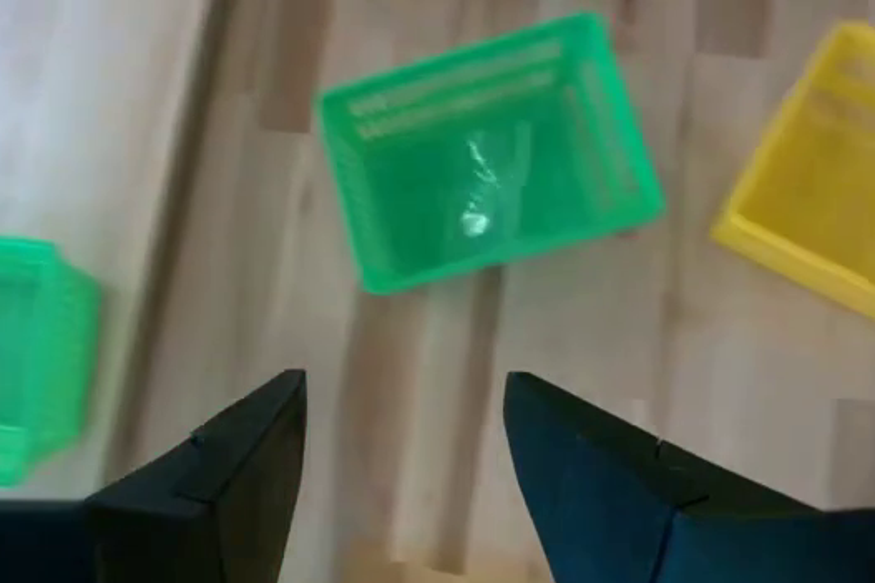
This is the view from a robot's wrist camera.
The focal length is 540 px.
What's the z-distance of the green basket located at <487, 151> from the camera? 32.5 centimetres
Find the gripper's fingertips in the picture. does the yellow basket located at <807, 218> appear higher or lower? Higher
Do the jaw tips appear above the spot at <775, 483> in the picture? Yes
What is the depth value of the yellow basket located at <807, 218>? 29.7 centimetres
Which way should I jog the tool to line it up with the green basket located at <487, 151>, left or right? Right
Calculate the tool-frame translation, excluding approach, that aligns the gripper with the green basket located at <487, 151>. Right by 6.1 centimetres, up by 3.1 centimetres
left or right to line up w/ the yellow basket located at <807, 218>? Right
